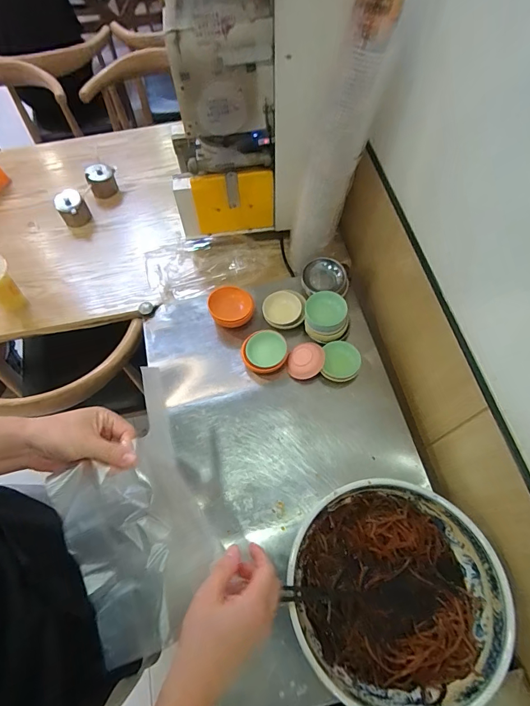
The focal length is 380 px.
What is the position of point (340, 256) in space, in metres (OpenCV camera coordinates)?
(0.191, -0.240, 0.991)

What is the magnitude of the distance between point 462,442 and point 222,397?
17.50 inches

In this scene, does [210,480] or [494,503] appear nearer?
[494,503]

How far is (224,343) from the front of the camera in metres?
0.85

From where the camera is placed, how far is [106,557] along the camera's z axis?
391 millimetres

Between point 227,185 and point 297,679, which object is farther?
point 227,185

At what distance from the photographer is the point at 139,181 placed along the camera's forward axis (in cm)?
115.7

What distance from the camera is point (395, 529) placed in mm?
596

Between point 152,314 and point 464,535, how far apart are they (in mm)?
738

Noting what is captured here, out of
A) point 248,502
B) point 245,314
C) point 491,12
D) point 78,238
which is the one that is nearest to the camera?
point 491,12

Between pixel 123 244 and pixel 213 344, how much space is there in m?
0.41

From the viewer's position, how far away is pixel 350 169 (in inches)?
28.39

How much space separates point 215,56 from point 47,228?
2.199 ft

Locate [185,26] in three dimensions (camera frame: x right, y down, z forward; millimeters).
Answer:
(-126, -512, 630)

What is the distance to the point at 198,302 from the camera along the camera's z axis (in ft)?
2.91

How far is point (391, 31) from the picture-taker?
21.44 inches

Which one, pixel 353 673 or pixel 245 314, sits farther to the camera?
pixel 245 314

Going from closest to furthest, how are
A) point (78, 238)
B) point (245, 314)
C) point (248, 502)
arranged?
point (248, 502) → point (245, 314) → point (78, 238)

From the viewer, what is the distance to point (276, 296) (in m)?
0.86

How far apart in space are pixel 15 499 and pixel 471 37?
888 mm

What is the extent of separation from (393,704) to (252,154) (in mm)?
956

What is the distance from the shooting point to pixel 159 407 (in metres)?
0.48

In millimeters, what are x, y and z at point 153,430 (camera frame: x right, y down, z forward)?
(-137, 96, 462)
